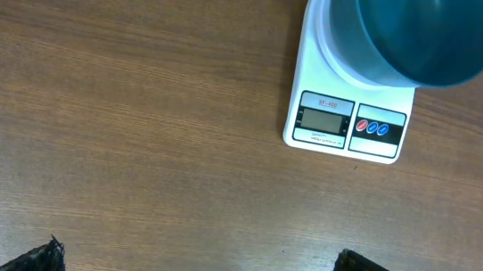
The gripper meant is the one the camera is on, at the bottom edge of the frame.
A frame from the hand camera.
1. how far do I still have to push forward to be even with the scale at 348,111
25.2 centimeters
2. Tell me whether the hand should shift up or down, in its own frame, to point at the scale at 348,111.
down
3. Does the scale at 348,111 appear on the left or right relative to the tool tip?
right
